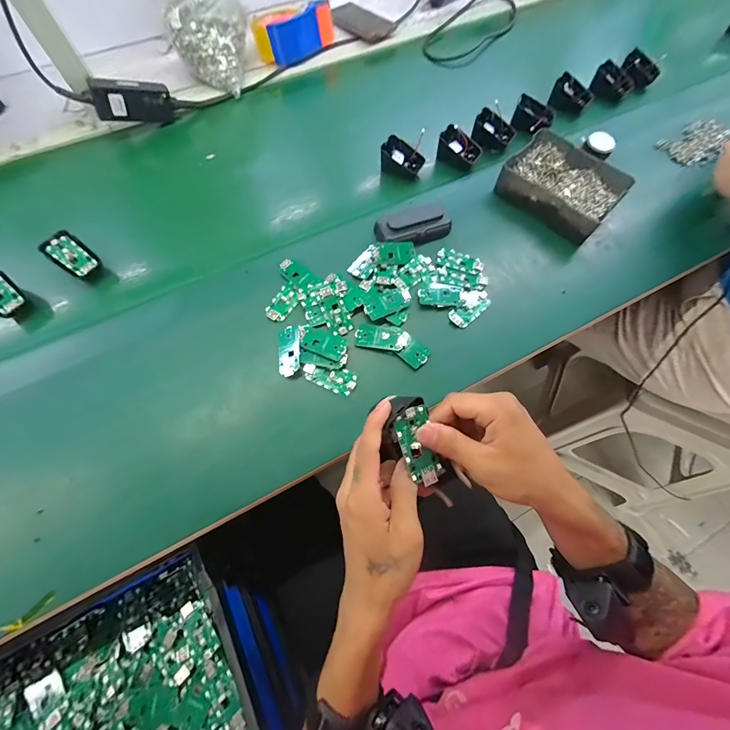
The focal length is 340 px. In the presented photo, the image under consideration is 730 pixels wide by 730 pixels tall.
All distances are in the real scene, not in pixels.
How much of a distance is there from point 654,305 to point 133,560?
0.860 metres

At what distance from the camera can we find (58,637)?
15.43 inches

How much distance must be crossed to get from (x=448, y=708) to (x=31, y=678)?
447mm

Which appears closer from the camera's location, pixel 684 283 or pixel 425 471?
pixel 425 471

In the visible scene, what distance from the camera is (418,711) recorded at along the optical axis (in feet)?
0.839

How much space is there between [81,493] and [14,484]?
0.062 m

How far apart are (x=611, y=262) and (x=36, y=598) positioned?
0.803 metres

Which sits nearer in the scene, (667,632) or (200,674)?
(667,632)

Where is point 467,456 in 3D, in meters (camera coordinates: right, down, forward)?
(0.079, 0.071, 0.265)

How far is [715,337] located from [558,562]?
0.503 metres

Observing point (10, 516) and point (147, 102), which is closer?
point (10, 516)

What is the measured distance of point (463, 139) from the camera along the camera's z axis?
1.820ft

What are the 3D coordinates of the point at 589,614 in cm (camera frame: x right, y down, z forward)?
(16.8, 18.7, 25.6)

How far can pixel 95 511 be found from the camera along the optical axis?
36.8 centimetres

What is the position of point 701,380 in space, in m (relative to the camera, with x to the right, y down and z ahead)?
(0.572, 0.026, 0.582)

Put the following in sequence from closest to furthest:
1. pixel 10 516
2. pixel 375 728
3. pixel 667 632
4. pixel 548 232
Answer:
pixel 375 728 → pixel 667 632 → pixel 10 516 → pixel 548 232

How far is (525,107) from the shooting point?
59.3 cm

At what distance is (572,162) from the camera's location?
528 millimetres

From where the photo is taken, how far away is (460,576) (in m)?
0.437

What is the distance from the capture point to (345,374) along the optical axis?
417 millimetres

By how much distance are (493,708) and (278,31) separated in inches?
41.29

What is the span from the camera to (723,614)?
273 mm

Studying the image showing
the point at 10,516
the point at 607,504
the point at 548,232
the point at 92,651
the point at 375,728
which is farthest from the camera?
the point at 607,504
